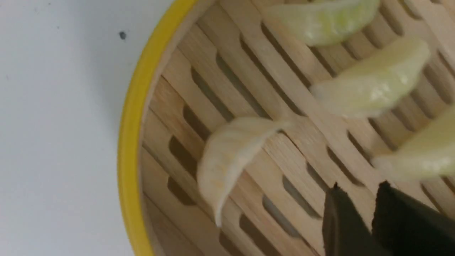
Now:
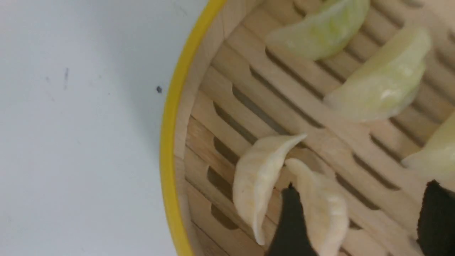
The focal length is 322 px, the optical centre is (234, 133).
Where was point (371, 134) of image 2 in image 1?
[348, 130]
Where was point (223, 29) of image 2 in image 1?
out of view
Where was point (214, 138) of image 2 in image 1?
[185, 106]
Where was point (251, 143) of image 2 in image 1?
[227, 120]
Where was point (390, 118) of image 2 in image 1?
[369, 119]
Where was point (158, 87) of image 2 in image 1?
[121, 32]
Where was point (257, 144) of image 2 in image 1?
[235, 123]
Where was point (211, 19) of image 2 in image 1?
out of view
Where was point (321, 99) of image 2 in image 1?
[308, 87]
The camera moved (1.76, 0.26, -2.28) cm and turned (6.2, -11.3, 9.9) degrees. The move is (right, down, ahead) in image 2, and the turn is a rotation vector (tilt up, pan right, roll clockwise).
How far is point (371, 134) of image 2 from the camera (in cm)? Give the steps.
In image 1: (348, 130)
Lens distortion: small
Without the rotation = (348, 130) rotated by (-6.2, 11.3, -9.9) degrees = (427, 139)
Shift in x = 427 − 371 = 56 px
Pixels from centre = 427 − 234 = 193 px
Depth = (focal length × move right − pixels from centre × move ahead) ÷ shift = (322 × 1.76 − 193 × (-2.28)) ÷ 56 = (566.72 − (-440.04)) ÷ 56 = 1006.76 ÷ 56 = 18.0 cm
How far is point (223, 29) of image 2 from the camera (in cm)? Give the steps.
In image 1: out of view, so can't triangulate
Estimated depth ≈ 17.3 cm
